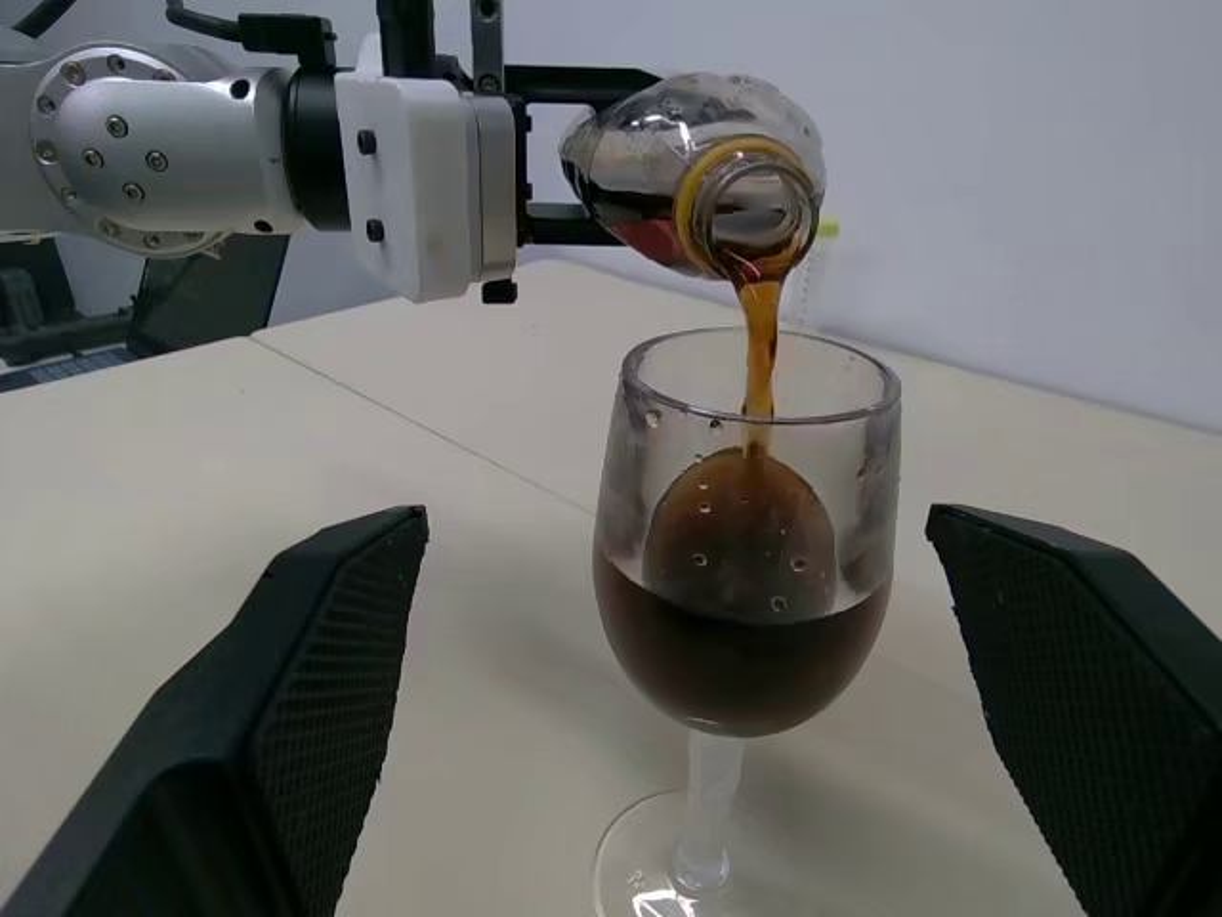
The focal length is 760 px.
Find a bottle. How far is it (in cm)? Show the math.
Position in the image: (701, 172)
Edges: (671, 269), (712, 75)
Span in the image = sqrt((712 - 671)^2 + (269 - 75)^2) = 198 px
True span ≈ 4.4 cm
Distance = focal length * true span / span in the image = 760 * 4.4 / 198 = 16.9 cm
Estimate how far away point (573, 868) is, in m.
0.237
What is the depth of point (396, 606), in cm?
8.9
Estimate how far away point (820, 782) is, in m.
0.263
